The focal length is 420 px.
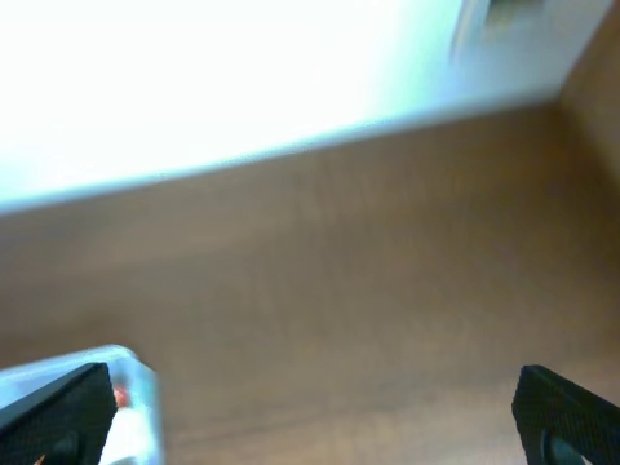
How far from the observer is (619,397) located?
1.673ft

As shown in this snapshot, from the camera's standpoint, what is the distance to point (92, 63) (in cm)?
48.8

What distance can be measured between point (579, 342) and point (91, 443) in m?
0.613

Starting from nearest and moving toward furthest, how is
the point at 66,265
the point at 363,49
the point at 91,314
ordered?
the point at 363,49, the point at 91,314, the point at 66,265

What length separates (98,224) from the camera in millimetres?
668

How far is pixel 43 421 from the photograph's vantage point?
71mm

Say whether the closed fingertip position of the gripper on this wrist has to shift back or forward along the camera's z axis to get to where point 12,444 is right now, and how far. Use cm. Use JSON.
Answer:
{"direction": "back", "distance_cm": 3.0}

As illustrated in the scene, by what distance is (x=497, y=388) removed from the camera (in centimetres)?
52.2

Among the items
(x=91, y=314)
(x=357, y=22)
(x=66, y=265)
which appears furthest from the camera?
(x=66, y=265)

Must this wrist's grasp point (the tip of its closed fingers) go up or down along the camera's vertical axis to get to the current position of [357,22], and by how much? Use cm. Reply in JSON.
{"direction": "up", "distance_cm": 29.4}

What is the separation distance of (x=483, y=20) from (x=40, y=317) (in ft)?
2.431

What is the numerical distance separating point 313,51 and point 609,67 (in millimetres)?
472

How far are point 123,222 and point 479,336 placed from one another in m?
0.557

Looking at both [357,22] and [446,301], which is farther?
[446,301]

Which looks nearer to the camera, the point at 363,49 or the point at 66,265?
the point at 363,49

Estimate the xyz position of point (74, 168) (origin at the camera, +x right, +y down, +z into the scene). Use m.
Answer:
(-0.357, -0.097, 0.630)

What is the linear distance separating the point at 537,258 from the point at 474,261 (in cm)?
9.1

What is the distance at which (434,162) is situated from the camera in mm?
693

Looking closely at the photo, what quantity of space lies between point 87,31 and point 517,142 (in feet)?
2.128

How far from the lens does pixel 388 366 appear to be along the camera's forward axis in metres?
0.542

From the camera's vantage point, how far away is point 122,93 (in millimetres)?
533

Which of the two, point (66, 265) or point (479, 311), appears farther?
point (66, 265)

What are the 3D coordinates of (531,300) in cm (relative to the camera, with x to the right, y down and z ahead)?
(30.5, 9.3, 57.4)

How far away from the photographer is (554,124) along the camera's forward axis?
71.8 centimetres

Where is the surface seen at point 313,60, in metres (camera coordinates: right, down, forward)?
(0.004, -0.226, 0.548)

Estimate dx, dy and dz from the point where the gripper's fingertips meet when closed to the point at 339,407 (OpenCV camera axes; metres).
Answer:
(0.037, 0.183, 0.425)

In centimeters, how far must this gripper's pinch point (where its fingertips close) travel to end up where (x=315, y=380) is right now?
47.0
